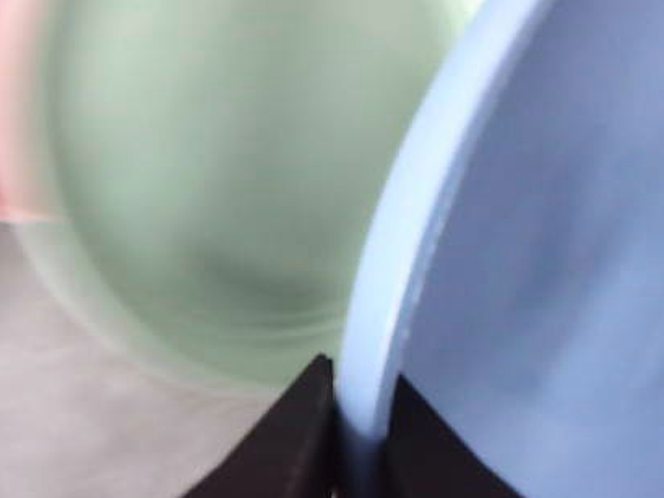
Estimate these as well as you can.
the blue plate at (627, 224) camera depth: 15.7 centimetres
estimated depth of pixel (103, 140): 22.5 centimetres
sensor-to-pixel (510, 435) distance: 15.5 centimetres
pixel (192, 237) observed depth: 25.2 centimetres
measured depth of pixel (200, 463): 35.9 centimetres
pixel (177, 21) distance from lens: 22.8 centimetres
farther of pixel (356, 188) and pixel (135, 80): Pixel (356, 188)
